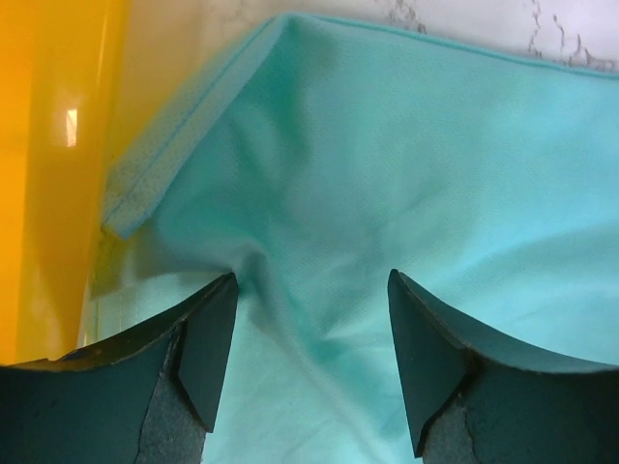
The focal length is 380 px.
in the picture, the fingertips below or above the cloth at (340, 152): below
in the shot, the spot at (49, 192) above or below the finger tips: above
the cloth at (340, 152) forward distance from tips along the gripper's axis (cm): 3.1
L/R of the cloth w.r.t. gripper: right
